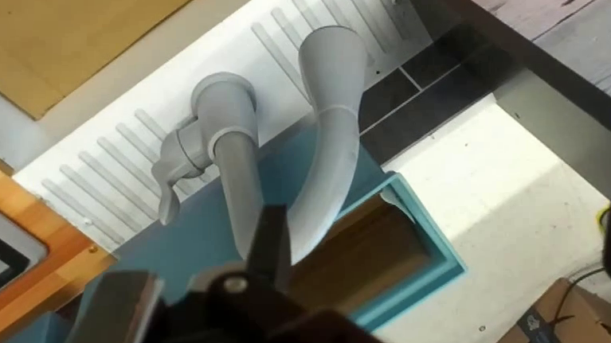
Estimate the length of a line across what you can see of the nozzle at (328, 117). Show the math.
Physical span ≈ 10.7 cm
Edge pixels: (318, 242), (336, 27)
Span in the image = √((336 − 318)² + (242 − 27)²) = 216 px
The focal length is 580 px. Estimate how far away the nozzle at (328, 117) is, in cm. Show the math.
Depth = focal length × physical span / span in the image = 580 × 10.7 / 216 = 28.7 cm
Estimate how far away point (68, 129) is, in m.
0.446
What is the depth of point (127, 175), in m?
0.456
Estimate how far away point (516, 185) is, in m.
0.447
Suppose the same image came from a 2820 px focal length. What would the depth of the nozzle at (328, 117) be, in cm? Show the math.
Depth = focal length × physical span / span in the image = 2820 × 10.7 / 216 = 139.7 cm
